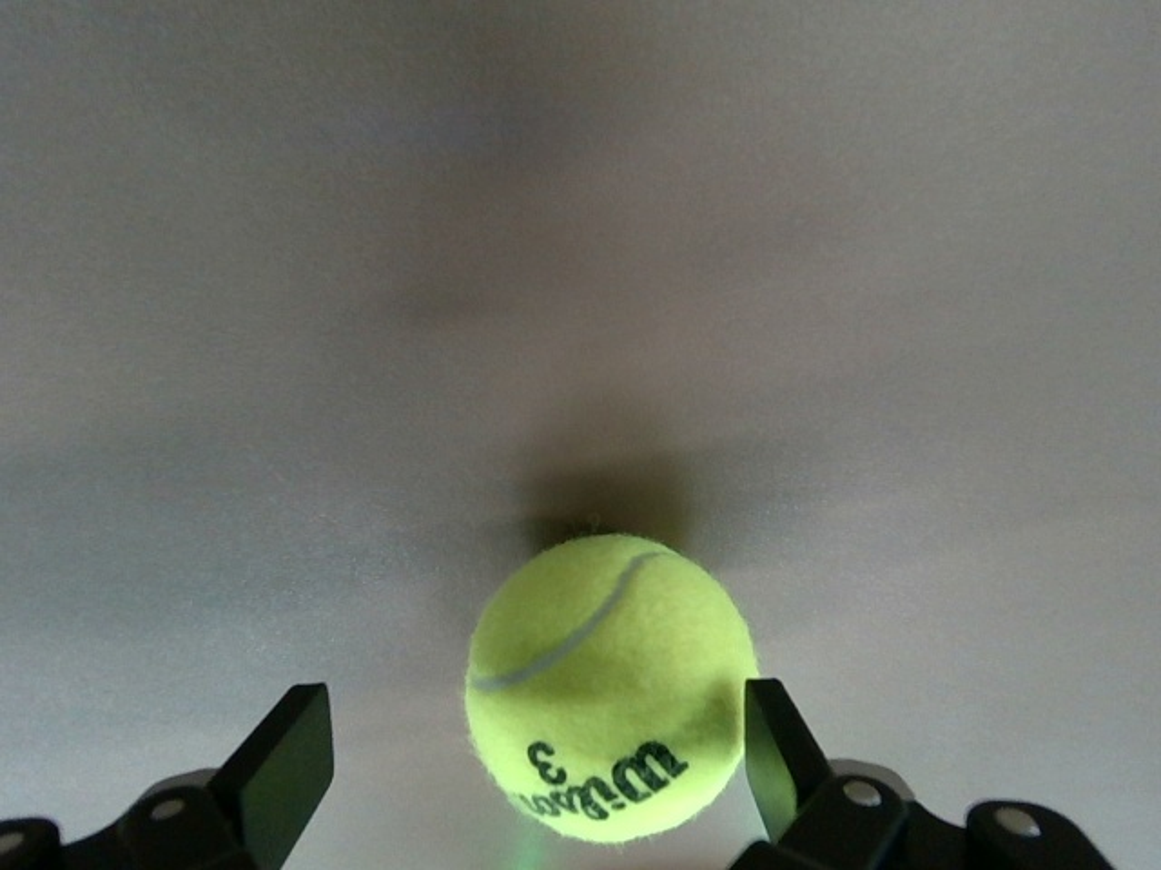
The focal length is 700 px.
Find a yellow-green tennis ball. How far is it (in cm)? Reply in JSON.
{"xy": [610, 662], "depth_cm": 13.8}
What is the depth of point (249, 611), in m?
0.194
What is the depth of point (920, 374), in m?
0.148
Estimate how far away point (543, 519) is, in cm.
17.4
